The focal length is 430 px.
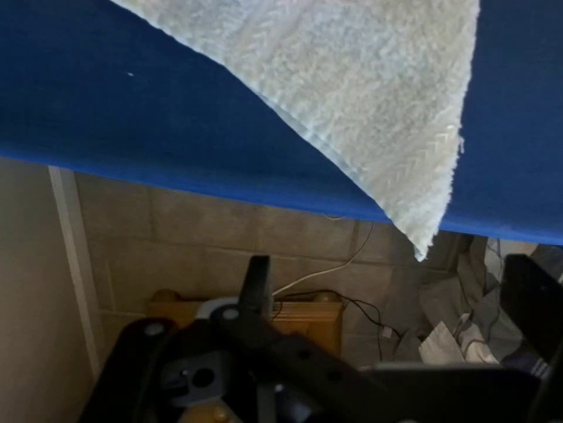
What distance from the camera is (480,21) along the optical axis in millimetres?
192

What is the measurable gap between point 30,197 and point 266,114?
1080 millimetres

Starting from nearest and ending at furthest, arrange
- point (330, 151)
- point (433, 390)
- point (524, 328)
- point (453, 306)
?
1. point (433, 390)
2. point (524, 328)
3. point (330, 151)
4. point (453, 306)

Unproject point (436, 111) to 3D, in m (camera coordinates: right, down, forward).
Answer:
(0.076, -0.049, 0.208)

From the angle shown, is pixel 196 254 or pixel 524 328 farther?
pixel 196 254

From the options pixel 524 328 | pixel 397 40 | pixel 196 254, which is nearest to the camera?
pixel 524 328

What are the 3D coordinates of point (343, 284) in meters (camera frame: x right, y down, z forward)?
(0.196, 0.229, 1.334)

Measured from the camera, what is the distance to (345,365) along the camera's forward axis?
0.088 meters

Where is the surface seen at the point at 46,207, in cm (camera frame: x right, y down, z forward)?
(-62.0, -1.1, 118.0)

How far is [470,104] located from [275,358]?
174mm

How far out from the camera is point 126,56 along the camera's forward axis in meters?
0.208

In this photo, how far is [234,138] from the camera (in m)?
0.222

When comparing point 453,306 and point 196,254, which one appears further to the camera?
point 196,254

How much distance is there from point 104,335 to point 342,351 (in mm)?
853

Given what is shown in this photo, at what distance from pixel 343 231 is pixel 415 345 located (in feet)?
1.341

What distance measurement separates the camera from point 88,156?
230 mm

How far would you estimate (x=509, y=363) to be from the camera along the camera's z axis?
77.7 cm

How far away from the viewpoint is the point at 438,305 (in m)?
1.100

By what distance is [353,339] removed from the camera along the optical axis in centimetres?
143.7

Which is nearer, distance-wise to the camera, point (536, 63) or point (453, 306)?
point (536, 63)

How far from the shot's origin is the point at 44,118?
0.223m

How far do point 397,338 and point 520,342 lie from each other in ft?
2.213

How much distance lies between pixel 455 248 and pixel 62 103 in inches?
47.05
